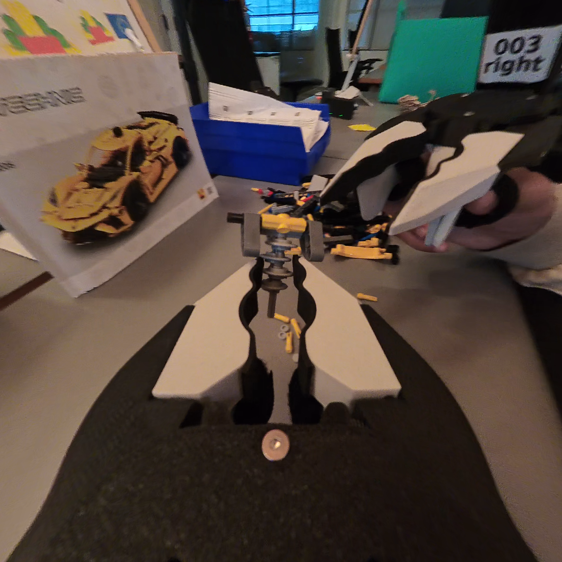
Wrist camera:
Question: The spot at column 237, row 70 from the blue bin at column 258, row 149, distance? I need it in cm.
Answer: Approx. 114.6 centimeters

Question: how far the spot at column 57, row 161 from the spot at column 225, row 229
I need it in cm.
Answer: Approx. 18.8 centimeters

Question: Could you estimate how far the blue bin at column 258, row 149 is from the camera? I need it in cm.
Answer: Approx. 43.1 centimeters

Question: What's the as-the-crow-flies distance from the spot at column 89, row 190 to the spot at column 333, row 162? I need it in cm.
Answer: Approx. 47.7 centimeters

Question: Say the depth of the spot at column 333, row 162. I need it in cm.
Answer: Approx. 54.8 centimeters

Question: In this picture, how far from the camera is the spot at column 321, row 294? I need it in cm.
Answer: Approx. 10.1 centimeters

